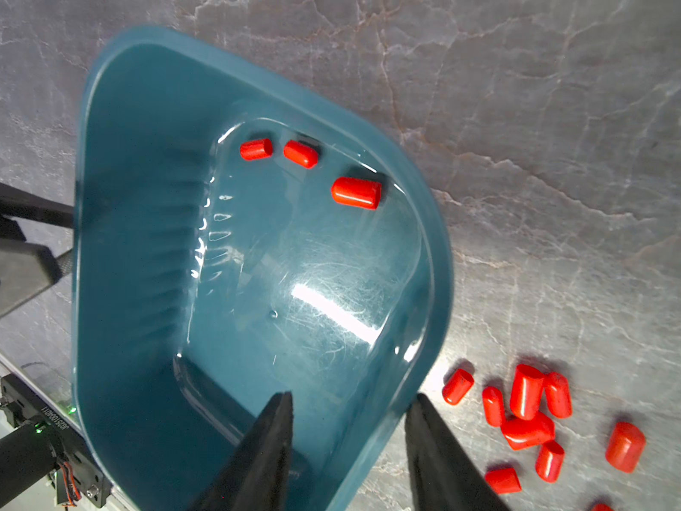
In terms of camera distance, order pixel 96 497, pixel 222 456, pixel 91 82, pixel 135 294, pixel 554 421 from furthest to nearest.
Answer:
1. pixel 96 497
2. pixel 222 456
3. pixel 135 294
4. pixel 554 421
5. pixel 91 82

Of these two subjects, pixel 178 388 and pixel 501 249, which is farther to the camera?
pixel 178 388

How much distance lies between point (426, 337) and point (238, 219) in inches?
5.53

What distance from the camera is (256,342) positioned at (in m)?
0.199

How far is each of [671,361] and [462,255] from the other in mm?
91

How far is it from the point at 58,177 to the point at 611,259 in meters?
0.379

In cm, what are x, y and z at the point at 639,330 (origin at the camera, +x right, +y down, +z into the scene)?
(12.6, 2.9, 12.0)

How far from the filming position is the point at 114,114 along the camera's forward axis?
0.124 metres

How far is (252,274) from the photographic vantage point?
187 millimetres

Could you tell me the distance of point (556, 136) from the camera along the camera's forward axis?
0.376 ft

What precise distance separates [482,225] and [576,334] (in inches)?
2.42

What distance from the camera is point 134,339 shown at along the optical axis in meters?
0.196

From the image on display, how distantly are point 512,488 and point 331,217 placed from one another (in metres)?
0.163

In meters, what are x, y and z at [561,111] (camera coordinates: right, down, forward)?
(0.088, -0.053, 0.112)

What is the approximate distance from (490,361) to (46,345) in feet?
1.486

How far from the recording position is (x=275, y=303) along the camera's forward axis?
185mm

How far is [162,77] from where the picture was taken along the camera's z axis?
0.390ft

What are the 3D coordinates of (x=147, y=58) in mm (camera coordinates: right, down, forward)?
(-71, -67, 105)

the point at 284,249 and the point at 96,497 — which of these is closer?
the point at 284,249

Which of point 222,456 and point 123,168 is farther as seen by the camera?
point 222,456

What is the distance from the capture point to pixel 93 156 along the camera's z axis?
0.129 meters

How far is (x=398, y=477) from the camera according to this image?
184 millimetres

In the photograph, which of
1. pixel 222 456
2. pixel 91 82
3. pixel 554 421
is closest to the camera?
pixel 91 82
